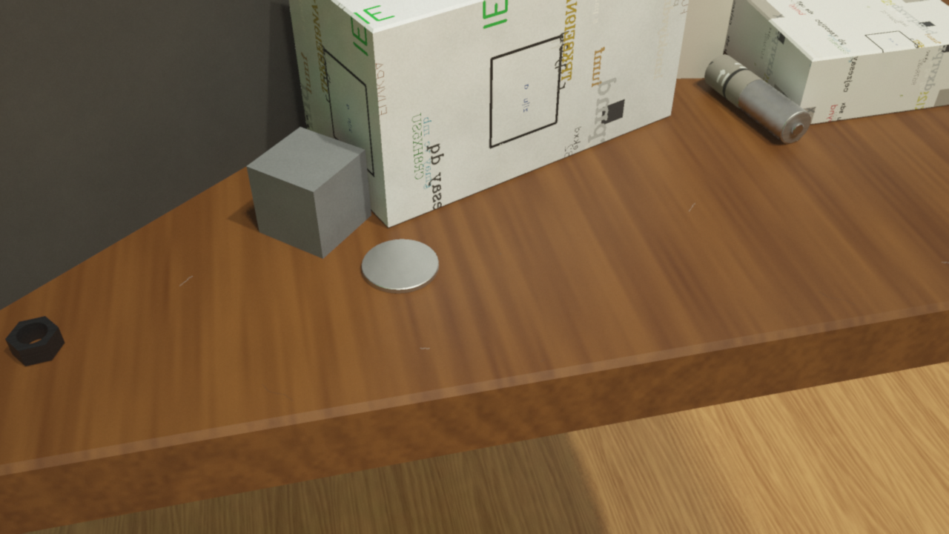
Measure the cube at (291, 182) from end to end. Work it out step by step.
Physical span ~ 4.6 cm
Edge pixels: (248, 164), (371, 215)
Apparent span = sqrt((371 - 248)**2 + (215 - 164)**2) = 133 px
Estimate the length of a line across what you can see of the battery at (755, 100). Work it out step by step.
Physical span ~ 1.4 cm
Edge pixels: (746, 113), (768, 83)
Apparent span = sqrt((768 - 746)**2 + (113 - 83)**2) = 37 px
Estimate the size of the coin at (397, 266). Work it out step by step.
Physical span ~ 2.5 cm
Edge pixels: (362, 266), (438, 266)
Apparent span = 438 - 362 = 76 px
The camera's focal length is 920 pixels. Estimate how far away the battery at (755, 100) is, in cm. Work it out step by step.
Distance = focal length * physical span / apparent span = 920 * 1.4 / 37 = 34.8 cm
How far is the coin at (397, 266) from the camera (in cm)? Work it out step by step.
Distance = focal length * physical span / apparent span = 920 * 2.5 / 76 = 30.3 cm
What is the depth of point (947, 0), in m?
0.454
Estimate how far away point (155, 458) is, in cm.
25.2
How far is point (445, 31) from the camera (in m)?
0.285
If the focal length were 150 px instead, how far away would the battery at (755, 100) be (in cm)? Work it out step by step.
Distance = focal length * physical span / apparent span = 150 * 1.4 / 37 = 5.7 cm
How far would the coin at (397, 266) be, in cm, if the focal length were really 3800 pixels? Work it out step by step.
Distance = focal length * physical span / apparent span = 3800 * 2.5 / 76 = 125.0 cm
